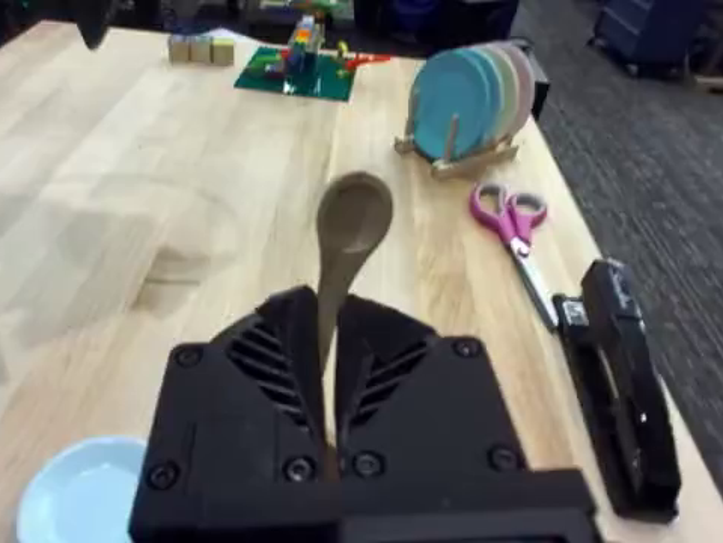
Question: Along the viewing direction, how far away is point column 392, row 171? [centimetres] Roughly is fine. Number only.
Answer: 62

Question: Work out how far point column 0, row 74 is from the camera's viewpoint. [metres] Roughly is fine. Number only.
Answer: 0.69

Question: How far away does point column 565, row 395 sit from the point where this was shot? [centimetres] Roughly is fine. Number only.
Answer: 40

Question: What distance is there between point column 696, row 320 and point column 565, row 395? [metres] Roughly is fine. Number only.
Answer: 1.63

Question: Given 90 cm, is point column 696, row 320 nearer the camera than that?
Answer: no

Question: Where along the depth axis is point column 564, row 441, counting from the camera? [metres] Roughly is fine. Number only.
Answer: 0.37

